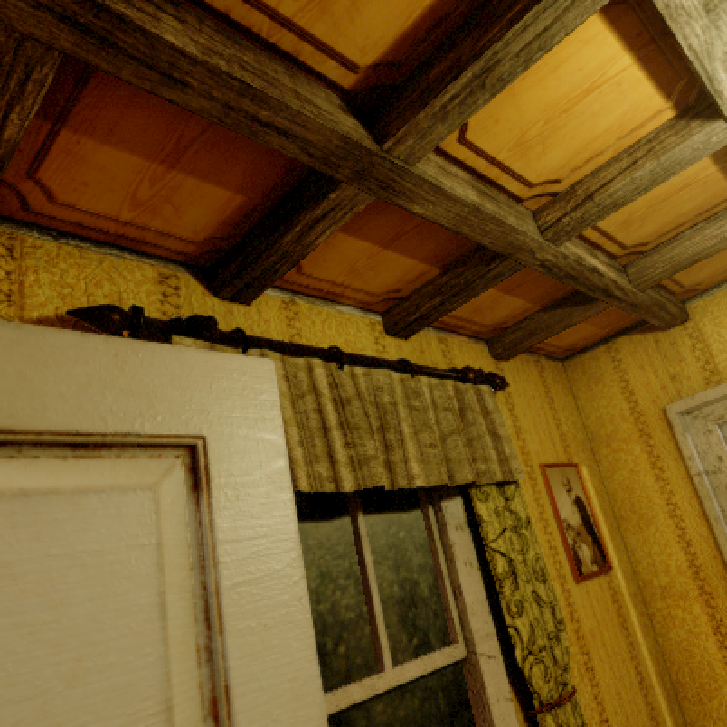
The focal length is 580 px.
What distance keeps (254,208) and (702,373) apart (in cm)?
273

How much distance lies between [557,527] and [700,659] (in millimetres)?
1140

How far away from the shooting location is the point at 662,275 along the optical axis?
105 inches

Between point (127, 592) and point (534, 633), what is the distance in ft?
6.72

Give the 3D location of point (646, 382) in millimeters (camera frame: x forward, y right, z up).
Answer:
(3438, 1783, -118)

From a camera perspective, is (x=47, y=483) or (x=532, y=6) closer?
(x=47, y=483)

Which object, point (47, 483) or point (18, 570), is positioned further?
point (47, 483)

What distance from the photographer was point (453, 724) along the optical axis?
2.16 meters

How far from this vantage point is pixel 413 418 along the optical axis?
7.65ft

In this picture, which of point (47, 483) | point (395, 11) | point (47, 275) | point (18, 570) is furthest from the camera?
point (47, 275)

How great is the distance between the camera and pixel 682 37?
135 centimetres

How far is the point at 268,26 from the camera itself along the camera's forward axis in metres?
1.33

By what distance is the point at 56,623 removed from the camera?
26.8 inches

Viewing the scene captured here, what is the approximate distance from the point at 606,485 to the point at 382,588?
6.58 ft

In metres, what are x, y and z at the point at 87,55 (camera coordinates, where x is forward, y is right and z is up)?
(1.20, -0.53, 0.61)

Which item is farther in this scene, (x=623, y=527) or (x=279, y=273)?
(x=623, y=527)

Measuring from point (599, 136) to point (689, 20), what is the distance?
0.53 metres

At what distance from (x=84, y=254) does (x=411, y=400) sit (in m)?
1.25

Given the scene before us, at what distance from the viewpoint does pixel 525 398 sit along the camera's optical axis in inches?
131

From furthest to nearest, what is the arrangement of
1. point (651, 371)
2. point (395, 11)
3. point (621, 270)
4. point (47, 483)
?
point (651, 371) → point (621, 270) → point (395, 11) → point (47, 483)

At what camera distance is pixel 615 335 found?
11.9ft

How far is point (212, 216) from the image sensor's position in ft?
6.24

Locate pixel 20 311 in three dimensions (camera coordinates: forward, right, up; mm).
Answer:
(1689, -912, 141)
